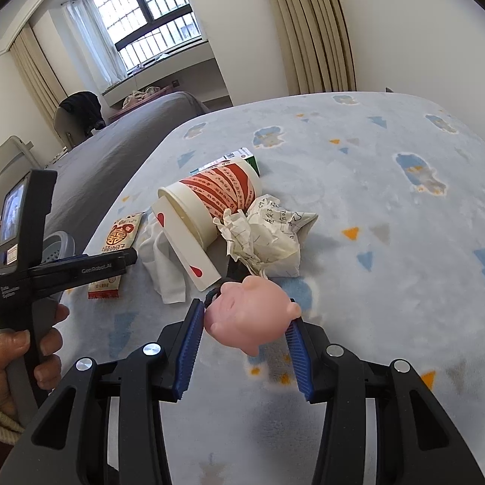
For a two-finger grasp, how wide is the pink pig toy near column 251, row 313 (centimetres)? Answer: ~3.6 centimetres
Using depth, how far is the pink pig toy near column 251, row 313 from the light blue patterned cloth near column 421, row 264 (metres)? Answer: ~0.146 metres
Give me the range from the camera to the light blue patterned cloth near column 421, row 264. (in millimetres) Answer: ~142 millimetres
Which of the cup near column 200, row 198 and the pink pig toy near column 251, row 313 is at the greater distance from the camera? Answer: the cup
